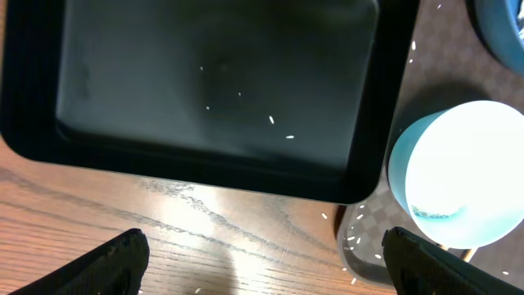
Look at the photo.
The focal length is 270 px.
How far ahead along the tool axis is the blue dish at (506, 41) from the TCP? I need it in centimeters.
Answer:
15.3 cm
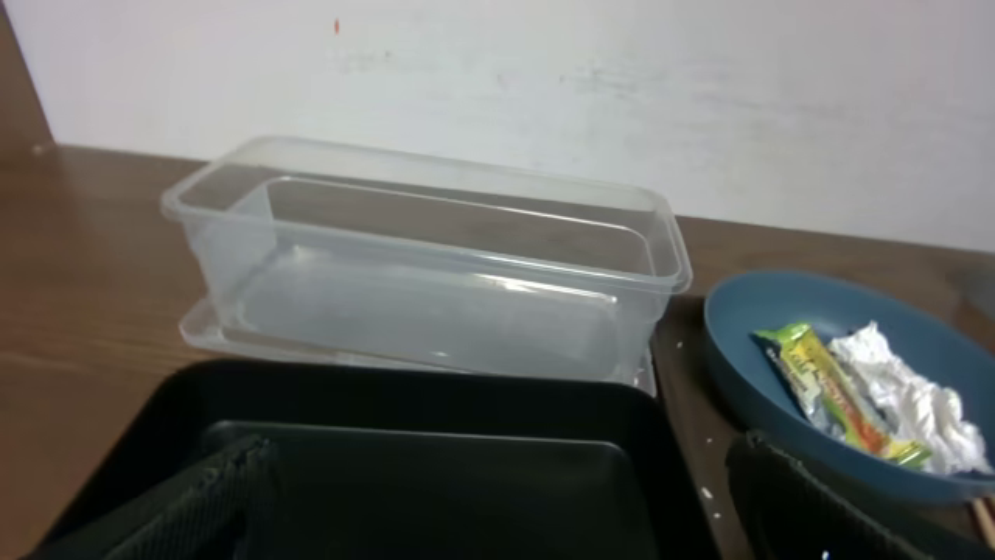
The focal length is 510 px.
How far ahead along the tool axis is the blue dish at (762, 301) from the TCP? I need it in centimeters.
Answer:
28.7 cm
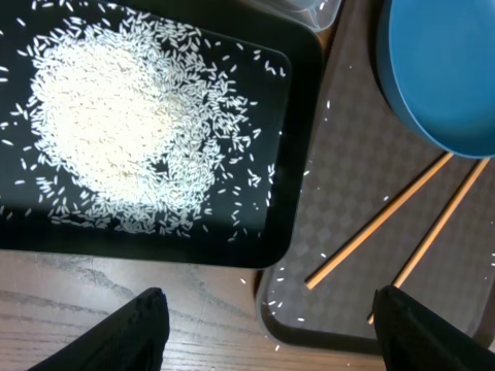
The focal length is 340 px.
How far ahead along the tool axis is the blue dish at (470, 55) from the TCP? I need it in centimeters.
Answer:
29.4 cm
